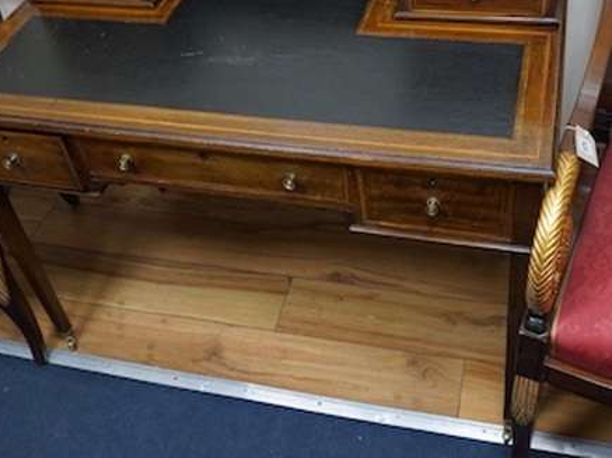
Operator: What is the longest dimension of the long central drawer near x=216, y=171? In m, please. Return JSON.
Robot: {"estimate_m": 0.44}
